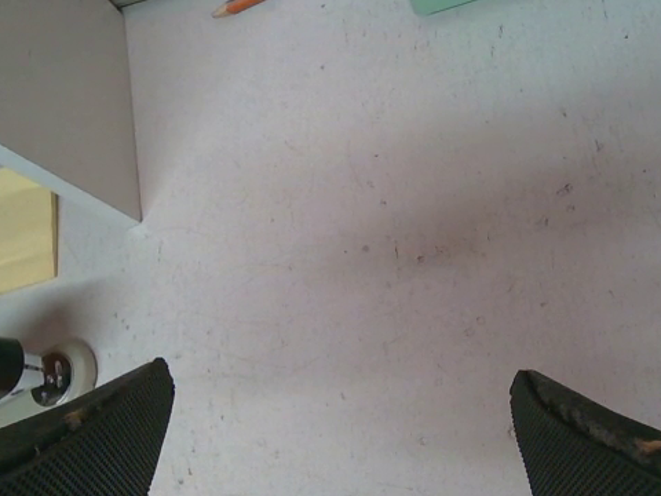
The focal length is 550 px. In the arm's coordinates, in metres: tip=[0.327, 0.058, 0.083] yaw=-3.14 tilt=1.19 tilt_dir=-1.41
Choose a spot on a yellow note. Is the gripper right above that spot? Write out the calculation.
Yellow note: at (19, 226)
Where the gripper would land: (411, 407)
Error right in the image: about -0.229 m
Error up in the image: about 0.109 m
Image right, in the arm's axes = (cos(yaw), sin(yaw)) = (cos(-3.14), sin(-3.14)) = (-1.000, -0.002)
Image up, in the arm's axes = (-sin(yaw), cos(yaw)) = (0.002, -1.000)
Move = error right * image right + error up * image up = -0.229 * (-1.000, -0.002) + 0.109 * (0.002, -1.000) = (0.229, -0.109) m
Goal = tip + move = (0.327, 0.058) + (0.229, -0.109) = (0.556, -0.051) m
Length of the move = sqrt(0.229^2 + (-0.109)^2) = 0.254 m
Lined up (within 0.02 m)? 0.254 >= 0.02, so no
